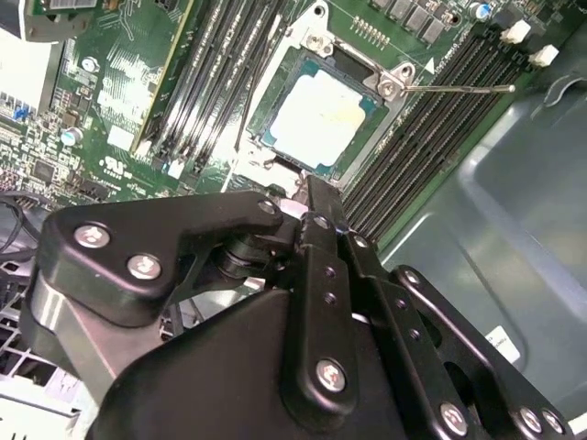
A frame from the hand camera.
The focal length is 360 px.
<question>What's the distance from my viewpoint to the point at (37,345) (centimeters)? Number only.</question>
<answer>7.5</answer>
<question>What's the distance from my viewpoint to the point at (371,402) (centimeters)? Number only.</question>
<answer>7.0</answer>
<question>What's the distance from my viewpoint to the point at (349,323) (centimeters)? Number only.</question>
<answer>7.8</answer>
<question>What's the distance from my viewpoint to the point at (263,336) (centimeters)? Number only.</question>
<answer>7.2</answer>
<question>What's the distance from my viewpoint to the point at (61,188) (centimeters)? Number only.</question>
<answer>23.3</answer>
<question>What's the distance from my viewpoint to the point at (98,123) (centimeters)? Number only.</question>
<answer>21.2</answer>
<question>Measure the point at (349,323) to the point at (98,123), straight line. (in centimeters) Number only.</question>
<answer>20.0</answer>
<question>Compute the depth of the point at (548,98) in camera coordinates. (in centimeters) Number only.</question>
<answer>18.6</answer>
